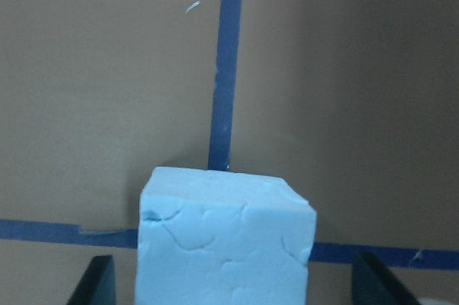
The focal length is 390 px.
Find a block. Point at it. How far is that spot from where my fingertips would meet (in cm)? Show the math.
Where the fingertips would meet: at (230, 261), depth ≈ 16.0 cm
Block: at (226, 238), depth ≈ 13.1 cm
Forward = object depth - fingertip depth = 13.1 - 16.0 = -2.9 cm
Right of the fingertips ≈ -0.3 cm
Down from the fingertips ≈ -1.9 cm
Distance = √(forward² + right² + down²) = √((-2.9)² + (-0.3)² + (-1.9)²) = 3.5 cm
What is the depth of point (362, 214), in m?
0.19
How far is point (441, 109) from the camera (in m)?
0.18
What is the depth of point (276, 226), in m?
0.13
